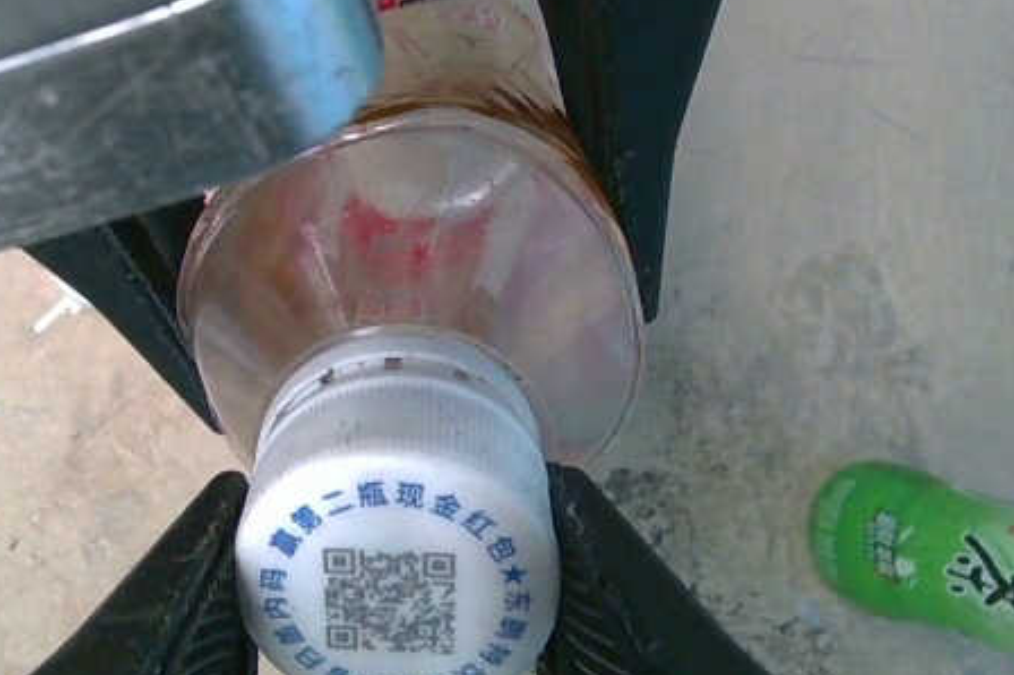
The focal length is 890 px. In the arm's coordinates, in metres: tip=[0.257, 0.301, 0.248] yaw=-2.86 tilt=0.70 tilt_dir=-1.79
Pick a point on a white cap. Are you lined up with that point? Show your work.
White cap: at (397, 558)
Where the gripper would land if lowered straight down: (398, 514)
Error right in the image ~ -0.008 m
Error up in the image ~ 0.001 m
Image right, in the arm's axes = (cos(yaw), sin(yaw)) = (cos(-2.86), sin(-2.86)) = (-0.961, -0.278)
Image up, in the arm's axes = (-sin(yaw), cos(yaw)) = (0.278, -0.961)
Move = error right * image right + error up * image up = -0.008 * (-0.961, -0.278) + 0.001 * (0.278, -0.961) = (0.008, 0.001) m
New position = tip + move = (0.257, 0.301) + (0.008, 0.001) = (0.265, 0.302) m
Distance to move = sqrt(0.008**2 + 0.001**2) = 0.008 m
Lined up (within 0.02 m)? 0.008 < 0.02, so yes
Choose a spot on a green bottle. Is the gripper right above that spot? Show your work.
Green bottle: at (1006, 574)
Where the gripper would land if lowered straight down: (398, 514)
Error right in the image ~ 0.302 m
Error up in the image ~ -0.077 m
Image right, in the arm's axes = (cos(yaw), sin(yaw)) = (cos(-2.86), sin(-2.86)) = (-0.961, -0.278)
Image up, in the arm's axes = (-sin(yaw), cos(yaw)) = (0.278, -0.961)
Move = error right * image right + error up * image up = 0.302 * (-0.961, -0.278) + (-0.077) * (0.278, -0.961) = (-0.312, -0.010) m
New position = tip + move = (0.257, 0.301) + (-0.312, -0.010) = (-0.055, 0.291) m
Distance to move = sqrt((-0.312)**2 + (-0.010)**2) = 0.312 m
Lined up (within 0.02 m)? 0.312 >= 0.02, so no
